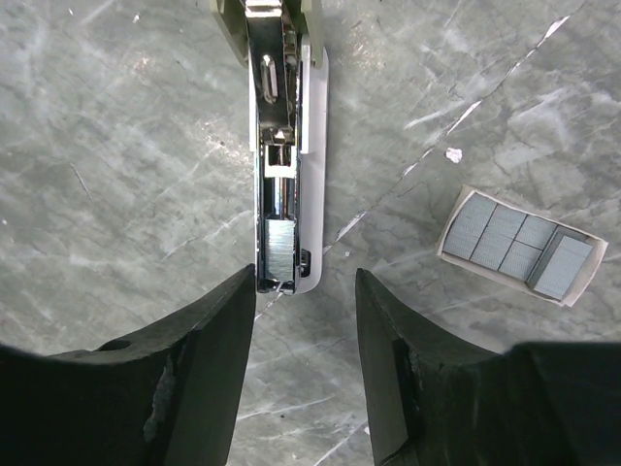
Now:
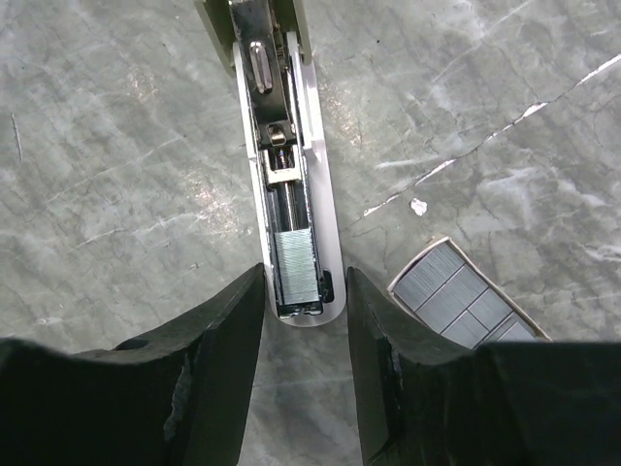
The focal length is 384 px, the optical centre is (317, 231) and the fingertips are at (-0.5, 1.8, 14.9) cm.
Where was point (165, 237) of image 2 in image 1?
[231, 236]
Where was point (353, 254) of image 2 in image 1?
[401, 212]
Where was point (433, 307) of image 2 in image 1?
[483, 249]
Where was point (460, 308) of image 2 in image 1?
[508, 241]
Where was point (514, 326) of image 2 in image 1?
[564, 240]
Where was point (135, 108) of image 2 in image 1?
[171, 129]
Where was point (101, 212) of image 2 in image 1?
[171, 228]
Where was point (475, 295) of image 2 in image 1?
[519, 226]
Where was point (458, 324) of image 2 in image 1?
[511, 255]
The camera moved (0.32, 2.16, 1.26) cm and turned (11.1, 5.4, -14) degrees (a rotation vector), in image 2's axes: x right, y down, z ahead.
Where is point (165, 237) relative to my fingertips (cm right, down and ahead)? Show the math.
In image 1: (231, 236)
Lens distortion: small
With the camera's turn undone = (231, 236) rotated by (-11.1, -5.4, 14) degrees = (183, 285)
Parallax in y = 285 - 237 = 48 px
Pixels from centre = 285 - 231 = 54 px
Depth = (focal length × move down - pixels from centre × move ahead) / parallax = (384 × 2.16 - 54 × 1.26) / 48 = (829.44 - 68.04) / 48 = 761.4 / 48 = 15.9 cm
Right of the camera = (x - centre x) × depth / focal length = (165 - 317) × 15.9 / 384 = -6.3 cm
Down from the camera = (y - centre y) × depth / focal length = (237 - 231) × 15.9 / 384 = 0.2 cm
From the fingertips = (right, down, depth) - fingertips = (-6.3, 0.2, 15.9) - (-0.5, 1.8, 14.9) = (-5.8, -1.6, 1.0) cm
Is that point where the fingertips would close? no
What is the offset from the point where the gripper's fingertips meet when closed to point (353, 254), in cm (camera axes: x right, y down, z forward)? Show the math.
In image 1: (401, 212)
Lens distortion: small
With the camera's turn undone = (401, 212) rotated by (-11.1, -5.4, 14) degrees = (358, 302)
Parallax in y = 302 - 254 = 48 px
Pixels from centre = 302 - 231 = 71 px
Depth = (focal length × move down - pixels from centre × move ahead) / parallax = (384 × 2.16 - 71 × 1.26) / 48 = (829.44 - 89.46) / 48 = 739.98 / 48 = 15.4 cm
Right of the camera = (x - centre x) × depth / focal length = (353 - 317) × 15.4 / 384 = 1.4 cm
Down from the camera = (y - centre y) × depth / focal length = (254 - 231) × 15.4 / 384 = 0.9 cm
From the fingertips = (right, down, depth) - fingertips = (1.4, 0.9, 15.4) - (-0.5, 1.8, 14.9) = (1.9, -0.9, 0.5) cm
Is that point where the fingertips would close? maybe
